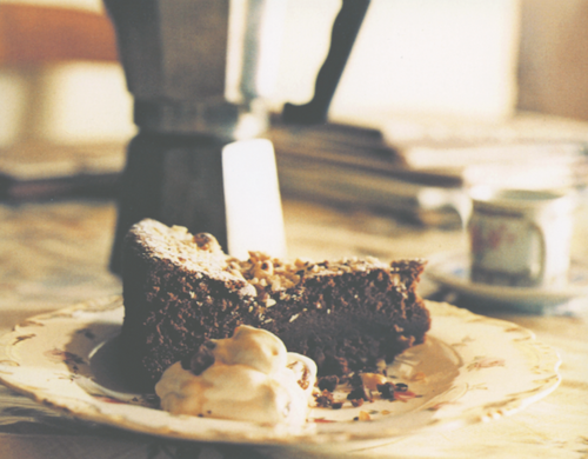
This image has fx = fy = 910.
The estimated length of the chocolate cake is 4.5 inches.
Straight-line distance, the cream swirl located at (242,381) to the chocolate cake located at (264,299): 2.1 inches.
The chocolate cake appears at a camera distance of 13.2 inches.
